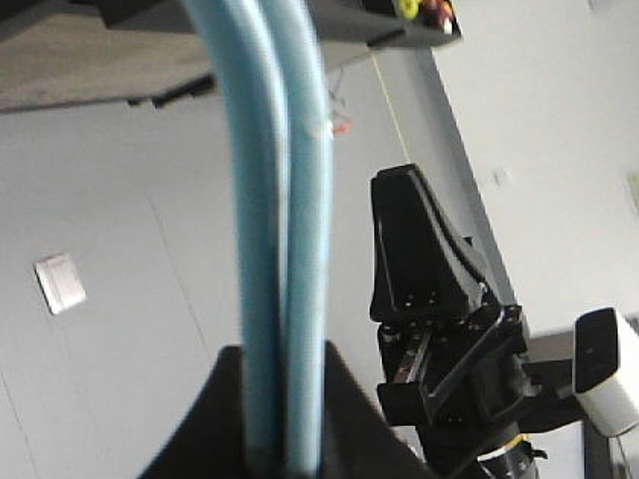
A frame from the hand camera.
So how far away from us is the spot at <227, 111> in this picture? Reply in plain English.
Looks like 0.08 meters.
Depth check: which is nearer the camera, the spot at <259, 463> or the spot at <160, 323>? Reply in plain English.
The spot at <259, 463> is nearer.
Work out how far the spot at <47, 288> is from the camera's viewpoint. Reply in plain English.
The spot at <47, 288> sits about 1.49 meters away.
What distance separates the spot at <70, 304> from the camera? Reply in plain English.
Looks like 1.54 meters.
